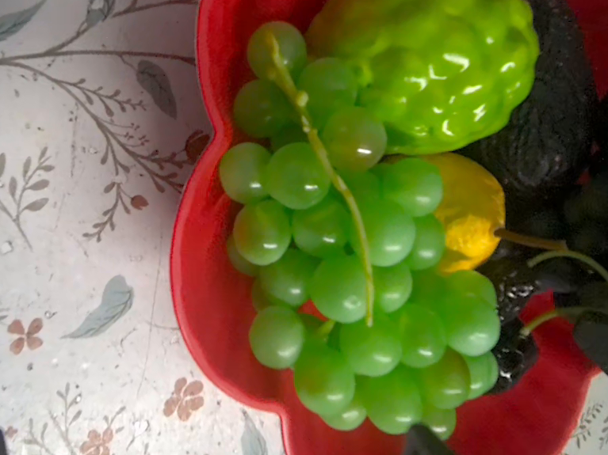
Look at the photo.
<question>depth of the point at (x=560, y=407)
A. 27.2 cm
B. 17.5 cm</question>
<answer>A</answer>
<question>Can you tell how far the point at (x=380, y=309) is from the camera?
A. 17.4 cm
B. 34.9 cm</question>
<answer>A</answer>
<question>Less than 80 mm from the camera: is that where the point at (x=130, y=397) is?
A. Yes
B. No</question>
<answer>B</answer>
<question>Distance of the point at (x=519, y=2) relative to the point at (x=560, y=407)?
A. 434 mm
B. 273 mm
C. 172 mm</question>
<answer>C</answer>
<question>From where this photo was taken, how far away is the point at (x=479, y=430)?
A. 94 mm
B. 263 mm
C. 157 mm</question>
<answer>B</answer>
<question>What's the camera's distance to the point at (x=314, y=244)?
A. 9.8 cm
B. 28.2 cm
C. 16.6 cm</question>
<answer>C</answer>
